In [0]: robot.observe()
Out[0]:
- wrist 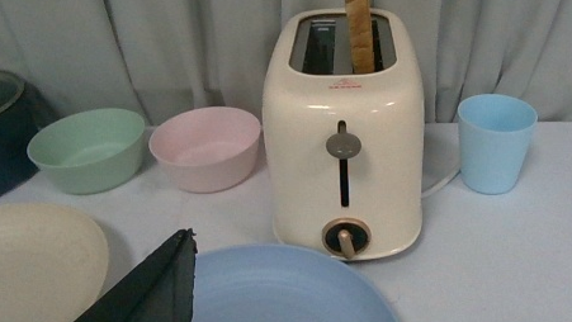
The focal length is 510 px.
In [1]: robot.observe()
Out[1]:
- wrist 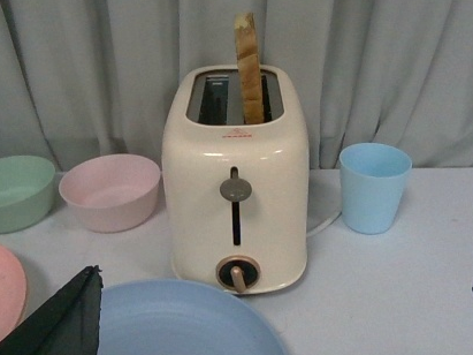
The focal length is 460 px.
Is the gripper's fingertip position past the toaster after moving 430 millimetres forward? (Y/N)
Y

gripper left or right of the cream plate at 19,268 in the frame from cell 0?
right

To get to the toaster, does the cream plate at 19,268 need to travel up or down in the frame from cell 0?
up

